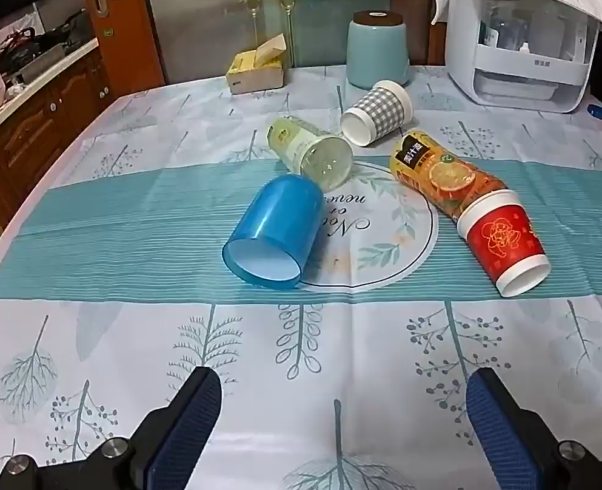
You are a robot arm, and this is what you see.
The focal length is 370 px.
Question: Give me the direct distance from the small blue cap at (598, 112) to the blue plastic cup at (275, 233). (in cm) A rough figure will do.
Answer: 71 cm

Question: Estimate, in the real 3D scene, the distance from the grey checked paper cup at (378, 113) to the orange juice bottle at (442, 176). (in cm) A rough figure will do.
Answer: 15 cm

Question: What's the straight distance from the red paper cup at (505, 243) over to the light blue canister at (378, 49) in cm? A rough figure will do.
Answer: 43 cm

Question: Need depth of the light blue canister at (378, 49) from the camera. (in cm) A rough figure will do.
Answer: 55 cm

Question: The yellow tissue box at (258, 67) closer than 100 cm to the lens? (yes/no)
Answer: yes

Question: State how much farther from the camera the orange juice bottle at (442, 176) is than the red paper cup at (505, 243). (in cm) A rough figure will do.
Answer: 7 cm

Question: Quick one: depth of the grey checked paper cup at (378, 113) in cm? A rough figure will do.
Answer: 45 cm

